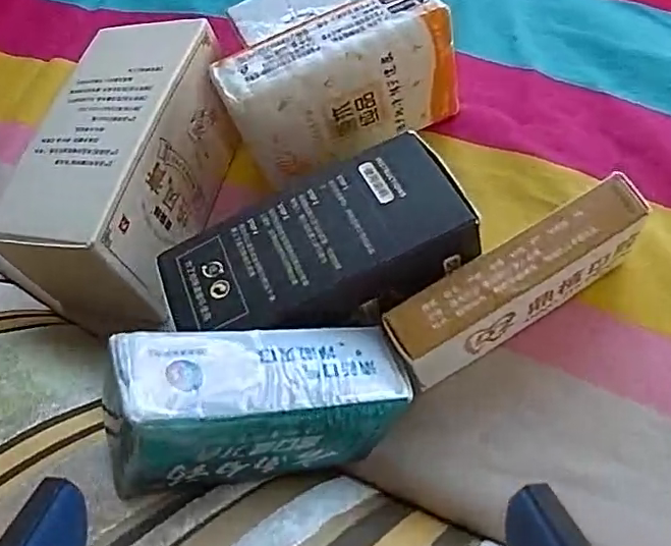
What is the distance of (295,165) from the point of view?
200 millimetres

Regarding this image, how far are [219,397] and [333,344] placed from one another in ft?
0.109

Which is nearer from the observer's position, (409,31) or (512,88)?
(409,31)

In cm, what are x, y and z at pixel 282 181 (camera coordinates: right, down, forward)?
(-1.7, -3.0, 20.6)

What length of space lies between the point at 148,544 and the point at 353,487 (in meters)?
0.061

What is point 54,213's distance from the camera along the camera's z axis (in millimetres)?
168

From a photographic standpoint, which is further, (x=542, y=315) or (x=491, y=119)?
(x=491, y=119)

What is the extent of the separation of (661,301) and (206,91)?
0.160 m

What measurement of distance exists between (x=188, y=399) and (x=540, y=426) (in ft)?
0.310

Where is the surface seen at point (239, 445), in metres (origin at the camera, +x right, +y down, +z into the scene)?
(-0.020, 0.037, 0.131)

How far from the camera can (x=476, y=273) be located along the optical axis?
0.153 meters

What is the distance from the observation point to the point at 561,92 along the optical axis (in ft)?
0.697

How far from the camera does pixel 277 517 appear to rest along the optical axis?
13.3 cm

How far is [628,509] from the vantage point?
0.143 metres

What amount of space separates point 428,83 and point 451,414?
10.1 cm

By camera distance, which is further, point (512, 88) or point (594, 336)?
point (512, 88)

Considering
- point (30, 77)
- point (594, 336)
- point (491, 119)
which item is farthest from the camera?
point (30, 77)

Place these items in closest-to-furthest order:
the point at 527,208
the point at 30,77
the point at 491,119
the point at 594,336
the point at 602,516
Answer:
the point at 602,516 → the point at 594,336 → the point at 527,208 → the point at 491,119 → the point at 30,77

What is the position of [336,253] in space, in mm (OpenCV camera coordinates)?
(0, -5, 154)

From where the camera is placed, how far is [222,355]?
13.4cm

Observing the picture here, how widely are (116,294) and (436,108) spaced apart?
4.73 inches

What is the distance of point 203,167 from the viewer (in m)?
0.210

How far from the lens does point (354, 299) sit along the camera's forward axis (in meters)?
0.155
